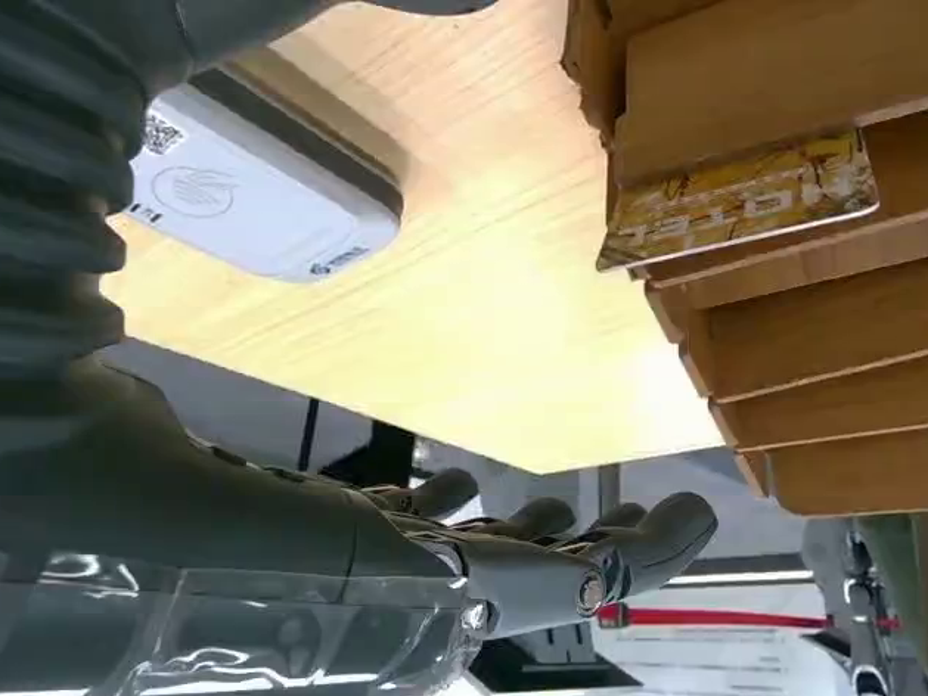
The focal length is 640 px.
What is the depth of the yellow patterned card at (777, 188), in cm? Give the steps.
True size: about 5.4 cm
Opposite edges: (609, 227), (872, 167)
Size in pixels = sqrt((872 - 609)^2 + (227 - 167)^2) = 270 px
Depth = focal length * true size / size in pixels = 640 * 5.4 / 270 = 12.8 cm
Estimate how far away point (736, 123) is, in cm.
14.4
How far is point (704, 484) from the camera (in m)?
4.026
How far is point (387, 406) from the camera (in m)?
0.544
